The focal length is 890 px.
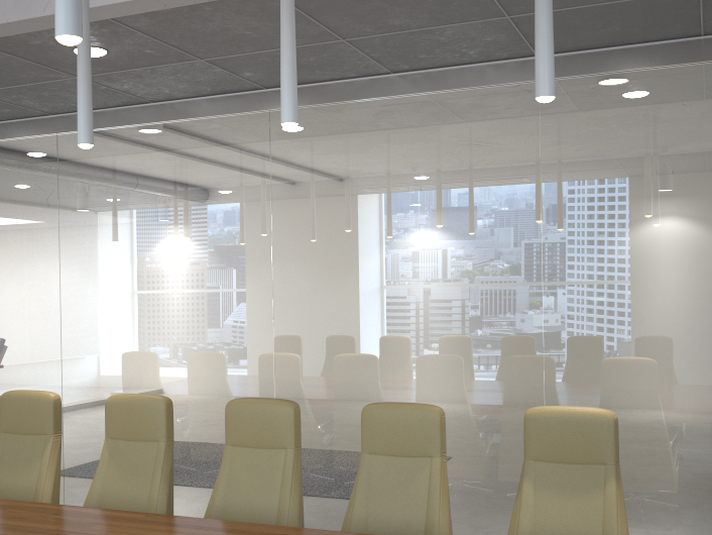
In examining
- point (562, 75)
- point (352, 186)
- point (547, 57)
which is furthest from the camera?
point (352, 186)

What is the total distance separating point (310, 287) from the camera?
659 cm

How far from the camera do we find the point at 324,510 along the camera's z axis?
651cm

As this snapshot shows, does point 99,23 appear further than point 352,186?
No

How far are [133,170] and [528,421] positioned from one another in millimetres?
4186

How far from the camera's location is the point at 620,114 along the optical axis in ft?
19.1

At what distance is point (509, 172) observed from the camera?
608 cm

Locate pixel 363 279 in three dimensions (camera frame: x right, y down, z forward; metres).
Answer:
(0.05, 0.08, 6.44)

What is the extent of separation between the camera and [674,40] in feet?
18.7

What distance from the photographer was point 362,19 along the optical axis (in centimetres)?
510

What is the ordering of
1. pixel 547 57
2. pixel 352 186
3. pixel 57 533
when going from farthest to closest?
1. pixel 352 186
2. pixel 57 533
3. pixel 547 57

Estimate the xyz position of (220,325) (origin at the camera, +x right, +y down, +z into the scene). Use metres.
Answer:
(-1.05, 0.45, 6.86)

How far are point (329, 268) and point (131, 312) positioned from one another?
1773mm

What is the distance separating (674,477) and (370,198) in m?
2.74

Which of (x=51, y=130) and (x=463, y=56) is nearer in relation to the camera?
(x=463, y=56)

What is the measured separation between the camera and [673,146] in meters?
5.70

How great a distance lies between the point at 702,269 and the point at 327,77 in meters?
2.83

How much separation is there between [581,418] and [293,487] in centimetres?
150

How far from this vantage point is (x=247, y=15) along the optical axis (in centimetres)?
496

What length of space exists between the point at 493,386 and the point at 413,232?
3.92 feet

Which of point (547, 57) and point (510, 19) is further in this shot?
point (510, 19)

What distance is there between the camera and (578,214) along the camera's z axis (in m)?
5.91

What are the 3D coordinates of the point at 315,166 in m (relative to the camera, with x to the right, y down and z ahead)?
(-0.30, -0.74, 6.60)
